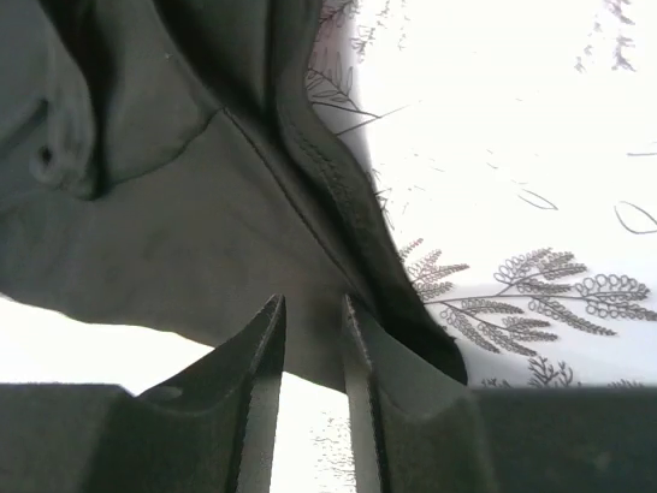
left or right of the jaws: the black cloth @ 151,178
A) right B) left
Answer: B
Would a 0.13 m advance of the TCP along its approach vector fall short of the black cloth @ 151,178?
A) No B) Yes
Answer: A
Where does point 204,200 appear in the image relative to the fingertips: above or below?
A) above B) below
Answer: A
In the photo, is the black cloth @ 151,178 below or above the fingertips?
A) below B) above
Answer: B
